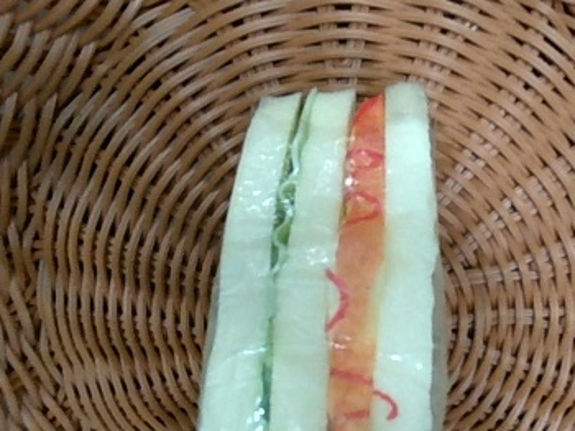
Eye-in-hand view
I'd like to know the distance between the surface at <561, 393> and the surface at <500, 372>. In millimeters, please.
Close to 21 millimeters.

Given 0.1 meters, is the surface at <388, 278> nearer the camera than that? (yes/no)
No

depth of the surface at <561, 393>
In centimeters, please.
Estimated at 19.3 centimeters.

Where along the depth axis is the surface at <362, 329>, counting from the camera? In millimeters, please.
About 133 millimeters.

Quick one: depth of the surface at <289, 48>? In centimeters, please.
Close to 19.5 centimeters.

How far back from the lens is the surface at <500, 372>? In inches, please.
The surface at <500, 372> sits about 7.8 inches away.

